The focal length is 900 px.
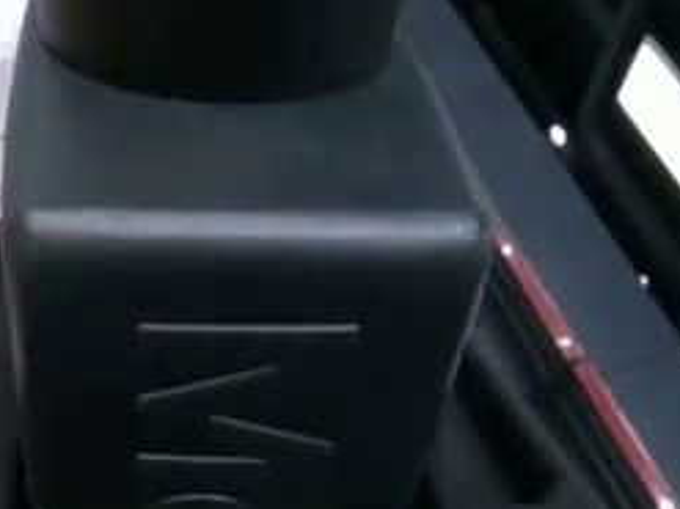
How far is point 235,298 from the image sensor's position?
2.56 inches

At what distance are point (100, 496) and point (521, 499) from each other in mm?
39

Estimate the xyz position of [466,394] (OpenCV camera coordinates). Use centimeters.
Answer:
(1.2, 1.5, 9.9)

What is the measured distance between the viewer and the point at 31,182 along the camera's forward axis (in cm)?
6.2

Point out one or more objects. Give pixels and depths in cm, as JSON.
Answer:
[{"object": "black bottle", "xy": [229, 411], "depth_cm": 7.1}]

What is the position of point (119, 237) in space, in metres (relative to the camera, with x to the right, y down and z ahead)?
(-0.015, -0.001, 0.061)

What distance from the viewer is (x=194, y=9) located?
66 mm

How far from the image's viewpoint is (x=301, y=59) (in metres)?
0.071

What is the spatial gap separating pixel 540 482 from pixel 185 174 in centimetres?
4.7

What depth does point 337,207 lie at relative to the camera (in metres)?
0.066

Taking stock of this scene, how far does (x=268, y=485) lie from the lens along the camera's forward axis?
77 mm

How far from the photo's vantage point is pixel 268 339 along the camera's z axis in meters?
0.068

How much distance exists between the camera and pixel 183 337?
66 mm

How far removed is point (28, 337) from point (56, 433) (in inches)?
0.40
